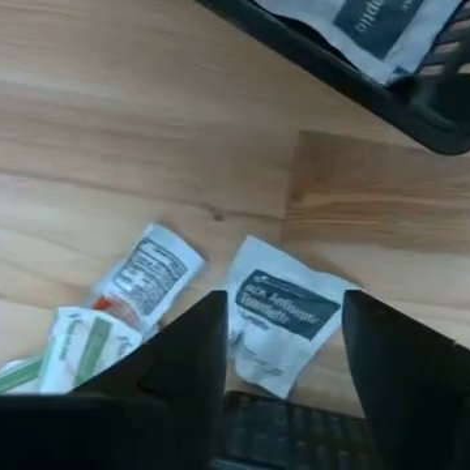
Operator: which direction does the red-marked sachet need to go to line up with the gripper, right or left as seen in the picture? Return JSON.
Robot: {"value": "right"}
Operator: left or right: which way should the green-white strip move to be centred horizontally in the shot? Return JSON.
Robot: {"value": "right"}
Operator: Which way across the photo must the red-marked sachet be dragged so that it reaches the dark blue label? Answer right or left. Return JSON.
Robot: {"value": "right"}
Operator: Picture-wise, does getting the green-white strip to the red-marked sachet require moving it down or up? Return JSON.
Robot: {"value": "up"}
